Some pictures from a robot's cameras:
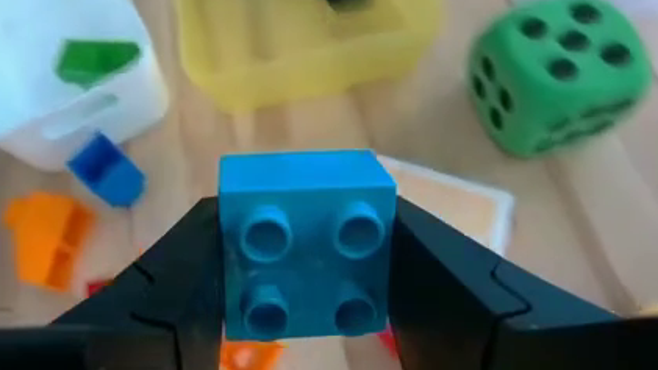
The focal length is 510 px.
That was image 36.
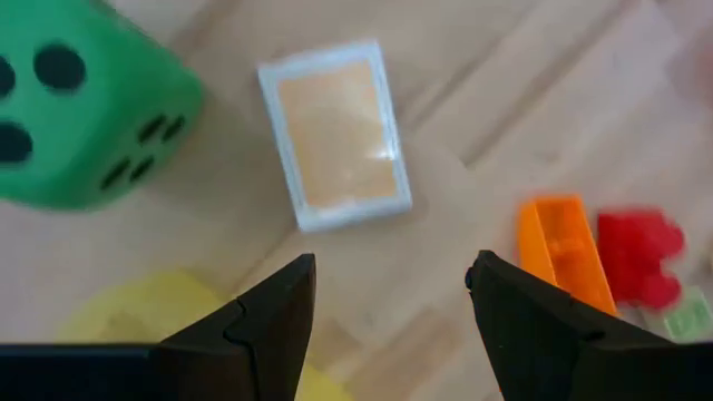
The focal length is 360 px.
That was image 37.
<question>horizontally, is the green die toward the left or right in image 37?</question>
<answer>Left</answer>
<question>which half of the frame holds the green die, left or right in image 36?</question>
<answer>Right</answer>
